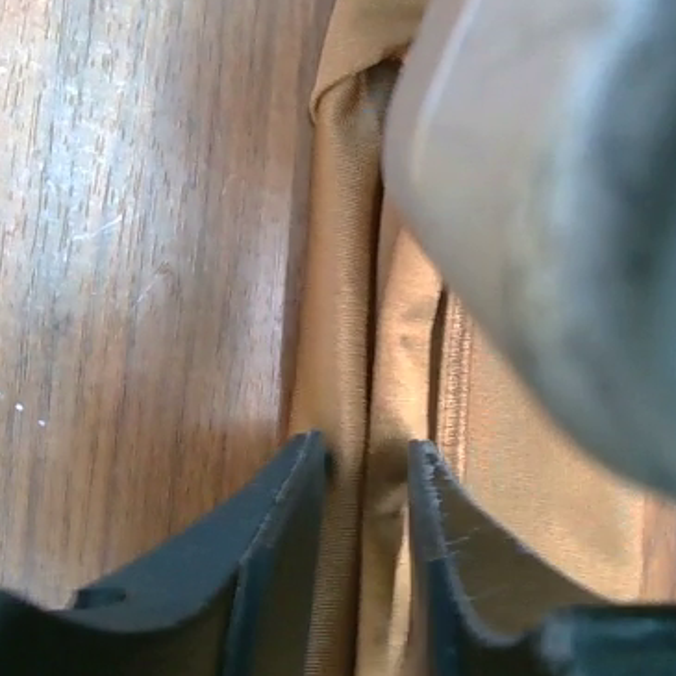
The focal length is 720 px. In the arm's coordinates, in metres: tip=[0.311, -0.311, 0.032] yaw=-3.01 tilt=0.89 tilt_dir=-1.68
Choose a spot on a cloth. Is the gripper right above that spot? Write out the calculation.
Cloth: at (395, 367)
Going straight down, the gripper lands at: (352, 437)
Offset right in the image ≈ 0.010 m
Offset up in the image ≈ 0.015 m
Image right, in the arm's axes = (cos(yaw), sin(yaw)) = (cos(-3.01), sin(-3.01)) = (-0.991, -0.131)
Image up, in the arm's axes = (-sin(yaw), cos(yaw)) = (0.131, -0.991)
Move = offset right · image right + offset up · image up = 0.010 · (-0.991, -0.131) + 0.015 · (0.131, -0.991) = (-0.008, -0.016) m
Target = tip + move = (0.311, -0.311) + (-0.008, -0.016) = (0.303, -0.327) m
Distance to move = √((-0.008)² + (-0.016)²) = 0.018 m
Lined up (within 0.02 m)? 0.018 < 0.02, so yes
